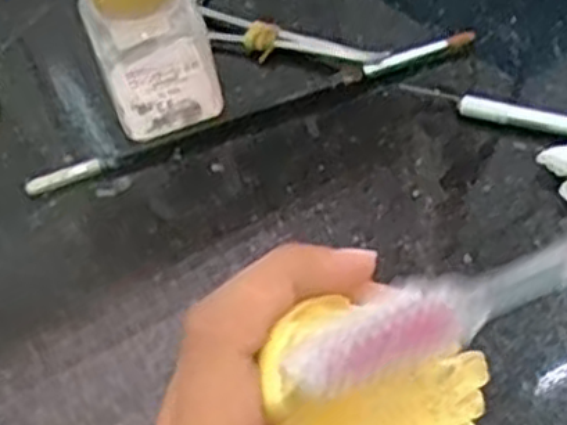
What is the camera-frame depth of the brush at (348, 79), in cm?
37.3
